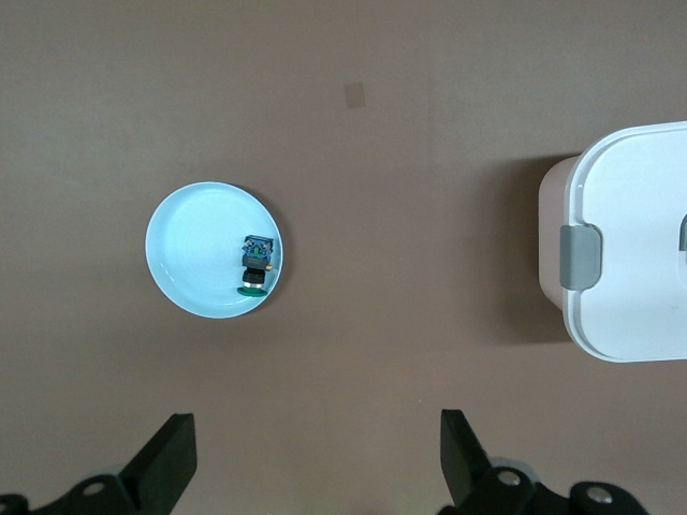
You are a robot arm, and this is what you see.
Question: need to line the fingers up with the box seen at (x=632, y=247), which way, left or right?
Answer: The box? right.

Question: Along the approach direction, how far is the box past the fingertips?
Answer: About 24.2 centimetres.

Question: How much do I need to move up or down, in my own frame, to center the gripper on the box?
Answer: It's 5.6 centimetres up.

